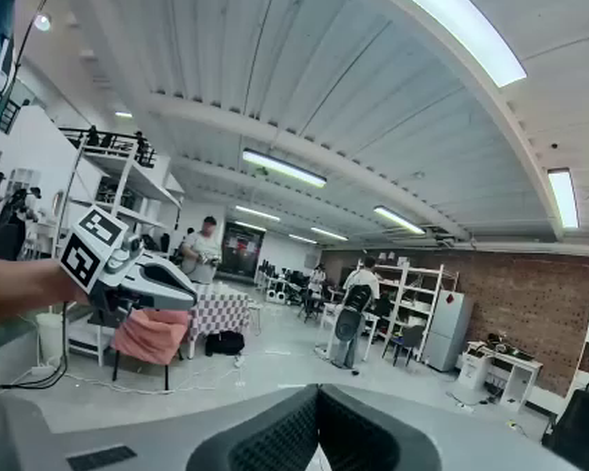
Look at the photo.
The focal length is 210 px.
Which is more close to camera, the surface at x=421, y=100 or the surface at x=231, y=239? surface at x=421, y=100
Camera distance of the surface at x=328, y=159? Measure in metres. A rough figure will do. Number only. 3.9
Tell me how far into the scene the surface at x=495, y=335 sits, measured from the camera. Measure in metres. A rough figure will do. Number only. 3.1
Give the depth of the surface at x=372, y=227 relative to the camera. Measure in metres. A rough figure will do. Number only. 7.4
the depth at the surface at x=459, y=288? Measure in metres. A rough figure will do. Number only. 5.0
what depth is the surface at x=192, y=189 at
Measure in metres. A rough figure will do. Number only. 8.0
how far is the surface at x=372, y=227 from the surface at x=459, y=288 in real life
Measure in metres. A rough figure will do. Number only. 3.6
